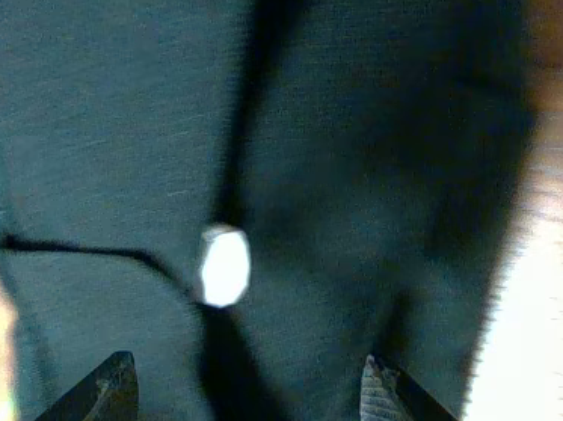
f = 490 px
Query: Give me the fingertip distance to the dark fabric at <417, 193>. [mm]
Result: About 75 mm
